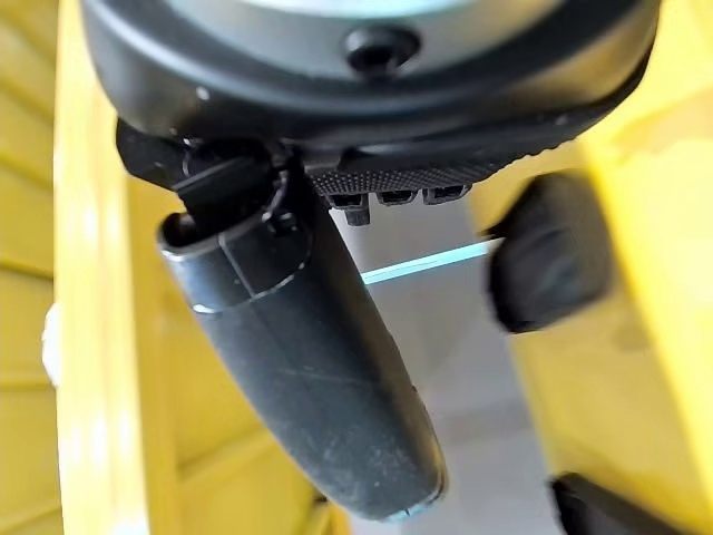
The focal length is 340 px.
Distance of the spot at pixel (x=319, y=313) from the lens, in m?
It's roughly 0.065 meters from the lens.
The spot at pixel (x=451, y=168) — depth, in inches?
2.9 inches or so.
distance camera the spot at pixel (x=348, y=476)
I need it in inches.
It's 2.9 inches away.
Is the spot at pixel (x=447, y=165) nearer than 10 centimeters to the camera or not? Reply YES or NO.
YES
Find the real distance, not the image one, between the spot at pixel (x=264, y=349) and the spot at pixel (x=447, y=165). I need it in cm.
It comes to 5.2 centimeters.
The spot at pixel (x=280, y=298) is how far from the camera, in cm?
Looks like 6.0 centimeters.
